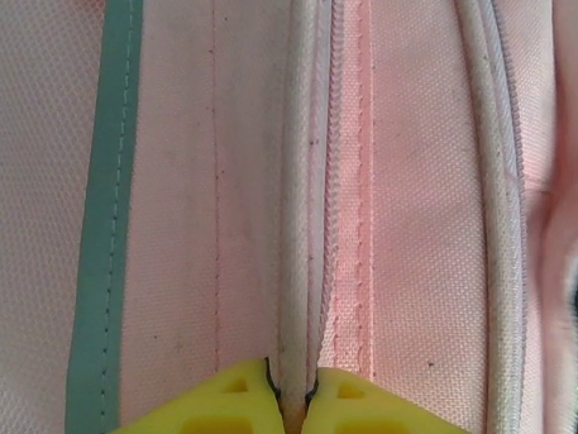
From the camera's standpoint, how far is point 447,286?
0.117m

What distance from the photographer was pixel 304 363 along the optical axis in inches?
3.45

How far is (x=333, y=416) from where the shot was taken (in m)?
0.075

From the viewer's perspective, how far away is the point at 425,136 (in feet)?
0.402

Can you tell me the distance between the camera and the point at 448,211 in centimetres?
11.9

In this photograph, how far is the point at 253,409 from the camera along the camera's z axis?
77mm

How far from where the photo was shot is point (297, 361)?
87 mm

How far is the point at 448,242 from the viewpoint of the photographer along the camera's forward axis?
11.8 cm

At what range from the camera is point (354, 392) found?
83 mm
